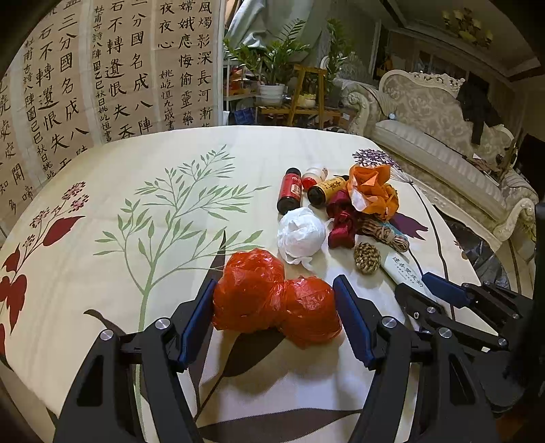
The range from the camera to point column 206, row 133 is 375 millimeters.
Point column 311, row 305 appears at a camera distance of 106 millimeters.
Relative to the camera, point column 300, row 78 sits at a depth of 930 millimeters.
The depth of point column 145, row 82 is 561 millimeters.
As for point column 269, row 337 and point column 368, row 112, the farther away is point column 368, row 112.
Looking through the camera, point column 174, row 216 is about 200 millimeters away.
The straight-line distance between point column 145, row 82 and point column 174, row 216 is 798 millimeters.
